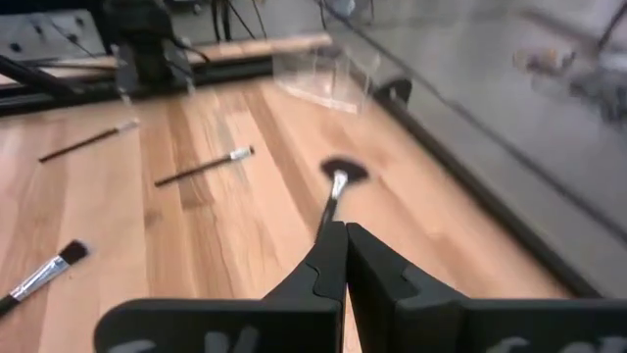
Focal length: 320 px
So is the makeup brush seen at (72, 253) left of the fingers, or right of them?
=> It's left for the makeup brush seen at (72, 253).
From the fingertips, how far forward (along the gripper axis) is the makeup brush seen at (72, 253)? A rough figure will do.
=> About 18 centimeters along the axis.
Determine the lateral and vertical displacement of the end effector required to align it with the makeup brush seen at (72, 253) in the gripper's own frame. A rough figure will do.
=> It's 26 centimeters to the left and 13 centimeters down in the gripper's frame.
